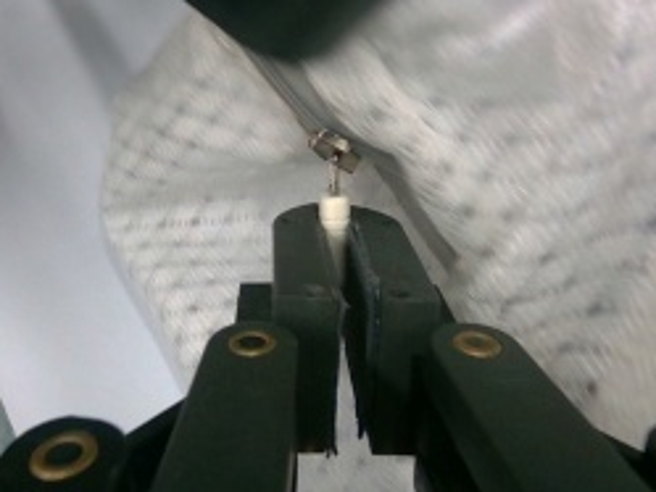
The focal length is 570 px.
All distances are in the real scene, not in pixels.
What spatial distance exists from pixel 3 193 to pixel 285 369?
131 millimetres

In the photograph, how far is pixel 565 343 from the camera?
12.7 cm

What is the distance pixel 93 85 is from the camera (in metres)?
0.16

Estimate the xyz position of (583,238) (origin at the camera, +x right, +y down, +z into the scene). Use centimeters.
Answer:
(5.5, -0.2, 12.9)

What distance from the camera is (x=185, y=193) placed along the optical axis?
0.472 ft

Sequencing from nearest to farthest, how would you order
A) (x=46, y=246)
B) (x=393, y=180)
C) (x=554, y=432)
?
(x=554, y=432) < (x=393, y=180) < (x=46, y=246)

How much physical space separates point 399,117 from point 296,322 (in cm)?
6.9

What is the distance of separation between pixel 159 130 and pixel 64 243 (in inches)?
1.59

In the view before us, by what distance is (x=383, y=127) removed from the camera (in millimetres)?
124

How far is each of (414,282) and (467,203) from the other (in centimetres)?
6.2

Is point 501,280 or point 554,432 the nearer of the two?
point 554,432

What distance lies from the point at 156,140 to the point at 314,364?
0.09 metres

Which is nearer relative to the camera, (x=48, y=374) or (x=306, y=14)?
(x=306, y=14)

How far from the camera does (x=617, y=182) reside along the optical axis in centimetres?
13.0

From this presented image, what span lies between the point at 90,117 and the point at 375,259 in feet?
0.37

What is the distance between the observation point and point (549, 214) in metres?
0.13

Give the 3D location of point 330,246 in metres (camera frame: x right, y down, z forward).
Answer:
(0.000, 0.000, 0.094)

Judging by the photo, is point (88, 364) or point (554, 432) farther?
point (88, 364)

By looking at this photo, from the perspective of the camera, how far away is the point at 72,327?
0.473 feet

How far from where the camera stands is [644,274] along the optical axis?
4.99 inches

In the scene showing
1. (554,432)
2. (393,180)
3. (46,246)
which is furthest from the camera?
(46,246)

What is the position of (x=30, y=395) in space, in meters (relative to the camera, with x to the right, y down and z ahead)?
(-0.076, 0.039, 0.142)

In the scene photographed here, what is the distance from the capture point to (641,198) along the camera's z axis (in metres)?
0.13
